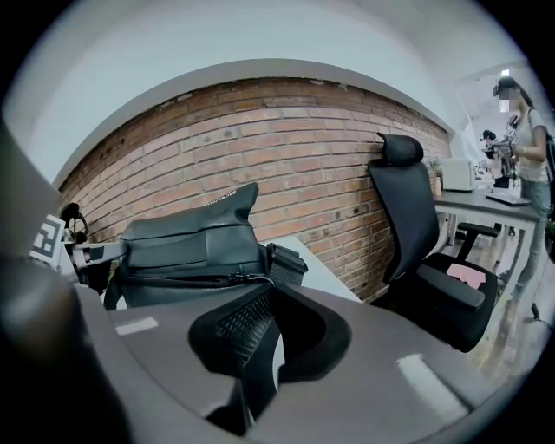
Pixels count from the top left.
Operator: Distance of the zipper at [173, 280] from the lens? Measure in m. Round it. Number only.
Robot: 0.12
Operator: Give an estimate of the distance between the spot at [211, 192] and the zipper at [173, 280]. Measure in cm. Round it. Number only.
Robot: 40
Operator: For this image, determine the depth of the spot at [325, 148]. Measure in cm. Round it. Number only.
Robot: 49
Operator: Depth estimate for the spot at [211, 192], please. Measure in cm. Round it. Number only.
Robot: 45
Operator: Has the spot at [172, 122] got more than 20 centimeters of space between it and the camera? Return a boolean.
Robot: true
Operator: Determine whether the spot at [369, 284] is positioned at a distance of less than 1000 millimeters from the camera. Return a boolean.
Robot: true
